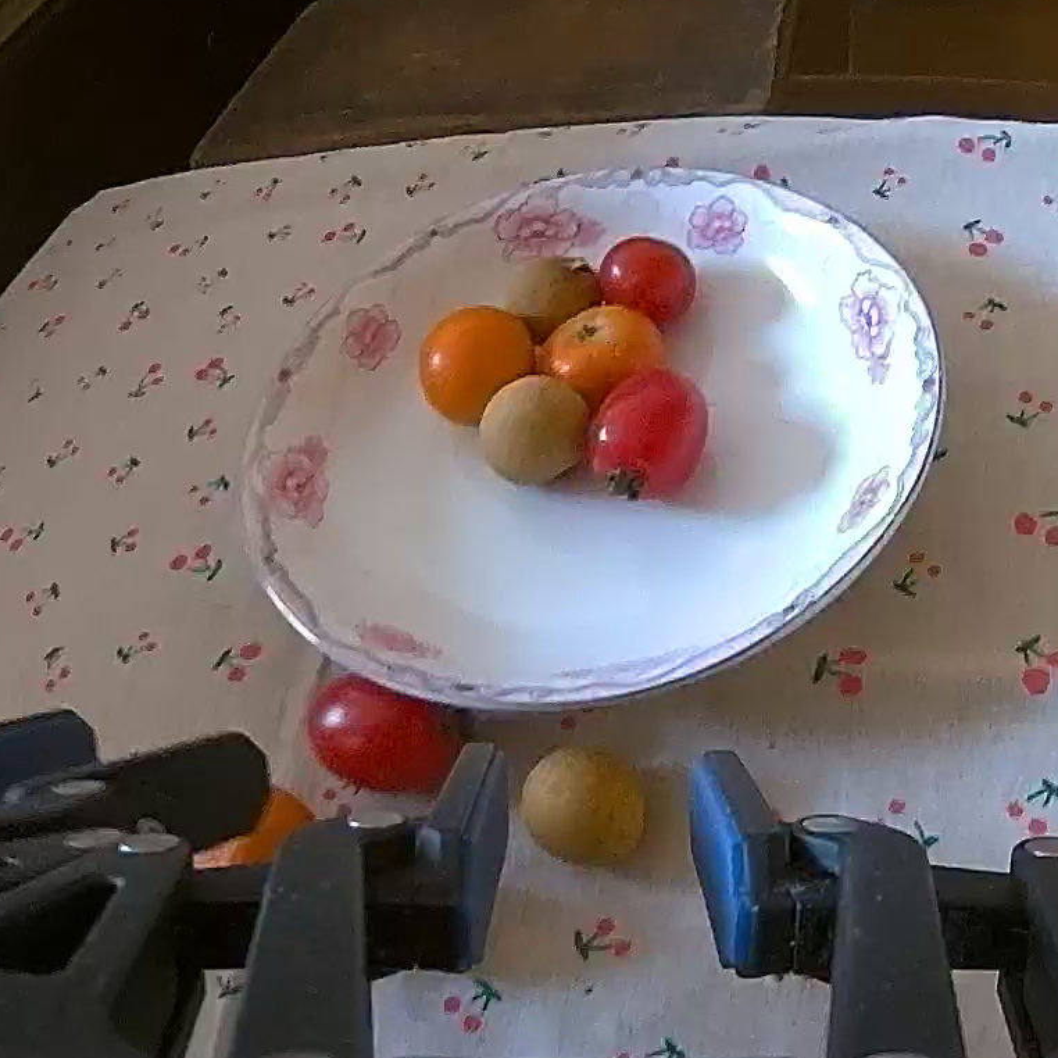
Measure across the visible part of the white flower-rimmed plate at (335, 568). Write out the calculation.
Actual size ≈ 18.0 cm
Opposite edges: (247, 529), (941, 344)
Apparent size = √((941 − 247)² + (529 − 344)²) = 718 px
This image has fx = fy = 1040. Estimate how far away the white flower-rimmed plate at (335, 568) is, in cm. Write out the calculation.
Depth = focal length × actual size / apparent size = 1040 × 18.0 / 718 = 26.1 cm
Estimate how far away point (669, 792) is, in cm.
22.7
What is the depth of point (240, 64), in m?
0.63
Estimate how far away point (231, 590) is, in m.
0.29
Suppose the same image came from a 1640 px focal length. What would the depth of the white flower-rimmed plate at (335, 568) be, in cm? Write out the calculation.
Depth = focal length × actual size / apparent size = 1640 × 18.0 / 718 = 41.1 cm
